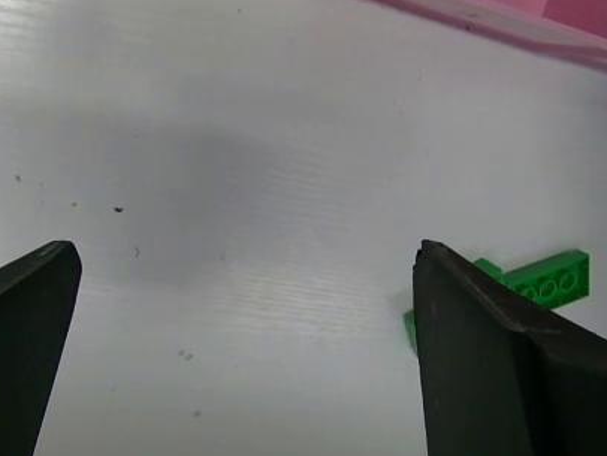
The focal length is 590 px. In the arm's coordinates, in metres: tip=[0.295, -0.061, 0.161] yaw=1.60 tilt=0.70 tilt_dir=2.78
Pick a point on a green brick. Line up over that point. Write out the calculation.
Green brick: pixel (553, 281)
Where the gripper would land: (145, 155)
Offset right in the picture: about 0.256 m
Offset up in the picture: about -0.095 m
Picture right, in the arm's axes = (cos(yaw), sin(yaw)) = (cos(1.60), sin(1.60)) = (-0.029, 1.000)
Picture up, in the arm's axes = (-sin(yaw), cos(yaw)) = (-1.000, -0.029)
Move = offset right * picture right + offset up * picture up = 0.256 * (-0.029, 1.000) + (-0.095) * (-1.000, -0.029) = (0.088, 0.259) m
New position = tip + move = (0.295, -0.061) + (0.088, 0.259) = (0.383, 0.198) m
Length of the move = sqrt(0.088^2 + 0.259^2) = 0.274 m
Already lined up (within 0.02 m)? 0.274 >= 0.02, so no
